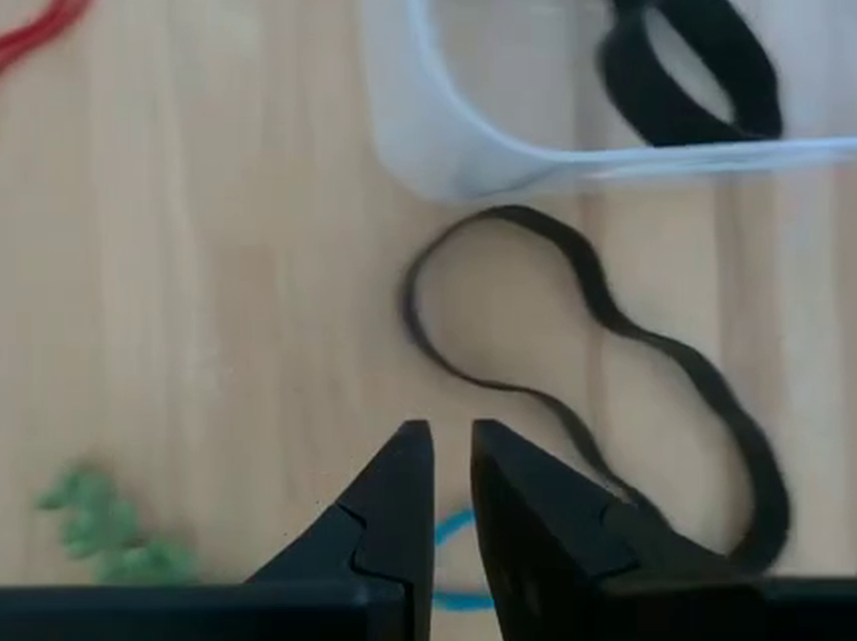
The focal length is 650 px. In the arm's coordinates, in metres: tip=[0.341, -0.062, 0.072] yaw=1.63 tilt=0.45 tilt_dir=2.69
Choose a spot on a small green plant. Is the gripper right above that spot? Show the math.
Small green plant: pixel (136, 558)
Where the gripper would land: (360, 405)
Gap right in the image ≈ -0.060 m
Gap up in the image ≈ -0.038 m
Image right, in the arm's axes = (cos(yaw), sin(yaw)) = (cos(1.63), sin(1.63)) = (-0.059, 0.998)
Image up, in the arm's axes = (-sin(yaw), cos(yaw)) = (-0.998, -0.059)
Move = gap right * image right + gap up * image up = -0.060 * (-0.059, 0.998) + (-0.038) * (-0.998, -0.059) = (0.041, -0.058) m
New position = tip + move = (0.341, -0.062) + (0.041, -0.058) = (0.382, -0.120) m
Distance to move = sqrt(0.041^2 + (-0.058)^2) = 0.071 m
Lined up (within 0.02 m)? 0.071 >= 0.02, so no
